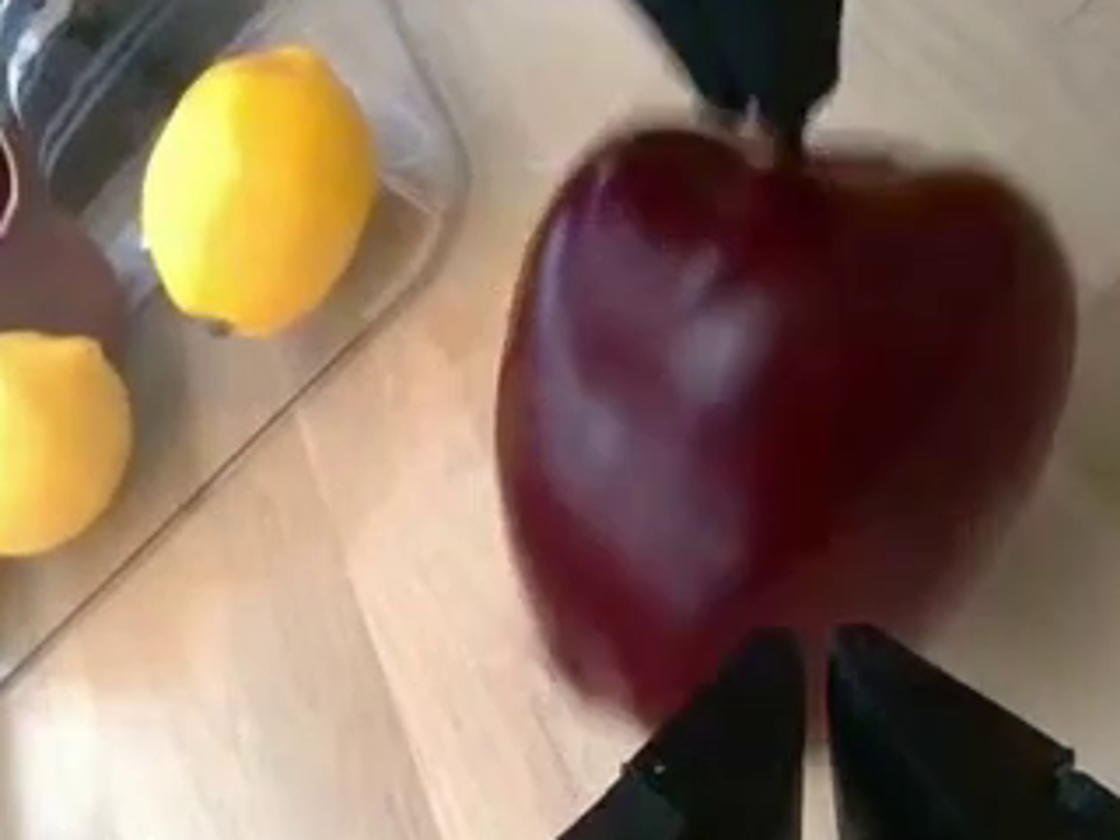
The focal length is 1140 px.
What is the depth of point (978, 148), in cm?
20.4
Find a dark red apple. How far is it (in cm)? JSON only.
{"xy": [792, 355], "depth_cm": 11.7}
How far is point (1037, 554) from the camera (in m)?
0.177
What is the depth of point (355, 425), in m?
0.277
